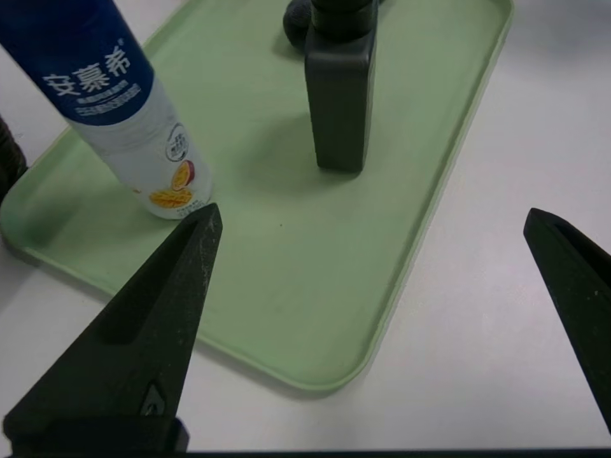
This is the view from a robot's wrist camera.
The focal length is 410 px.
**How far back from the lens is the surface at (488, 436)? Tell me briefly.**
Relative to the camera, the surface at (488, 436) sits at a depth of 21.5 cm.

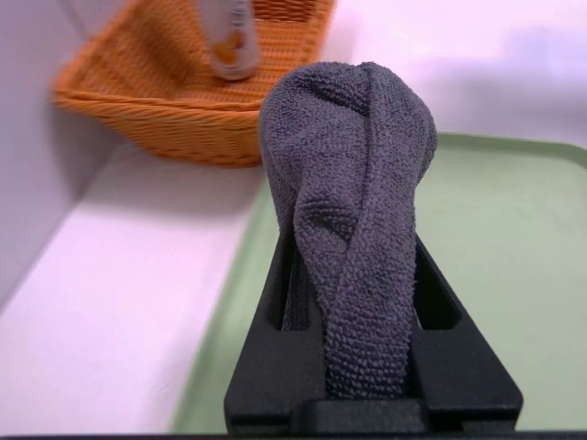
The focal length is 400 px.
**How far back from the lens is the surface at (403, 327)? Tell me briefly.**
Relative to the camera, the surface at (403, 327) sits at a depth of 8.1 cm.

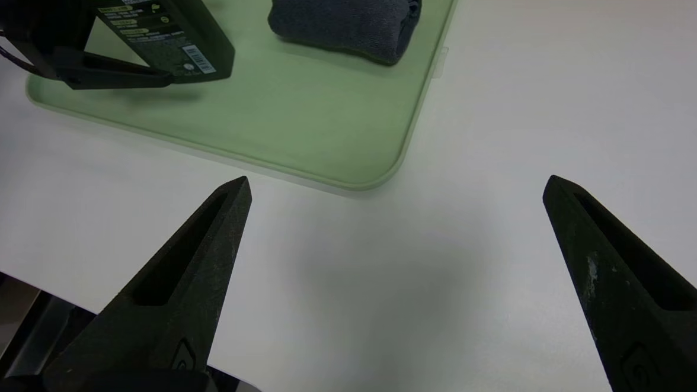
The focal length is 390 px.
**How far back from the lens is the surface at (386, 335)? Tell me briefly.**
Relative to the camera, the surface at (386, 335) sits at a depth of 24.1 cm.

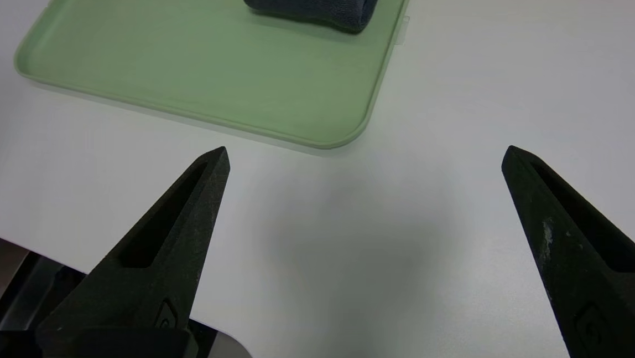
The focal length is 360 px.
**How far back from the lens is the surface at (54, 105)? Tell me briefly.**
Relative to the camera, the surface at (54, 105) sits at a depth of 35.8 cm.

